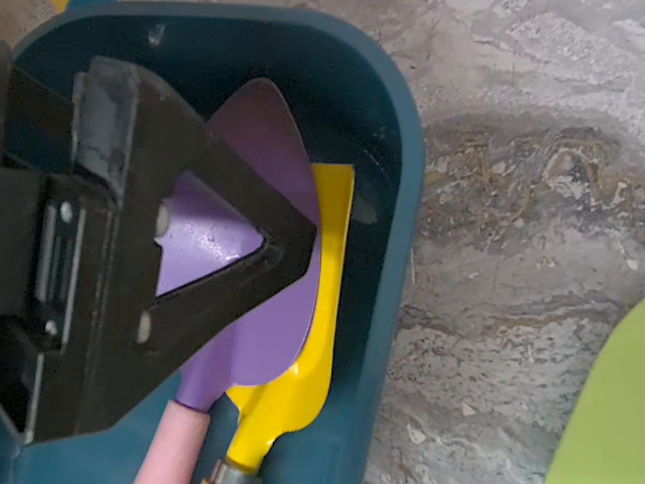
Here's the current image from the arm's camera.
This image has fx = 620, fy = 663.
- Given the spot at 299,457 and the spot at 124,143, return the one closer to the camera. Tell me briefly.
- The spot at 124,143, it seems.
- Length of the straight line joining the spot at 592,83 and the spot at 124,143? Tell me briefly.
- My estimate is 7.1 inches.
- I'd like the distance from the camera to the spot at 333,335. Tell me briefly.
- About 8.3 inches.
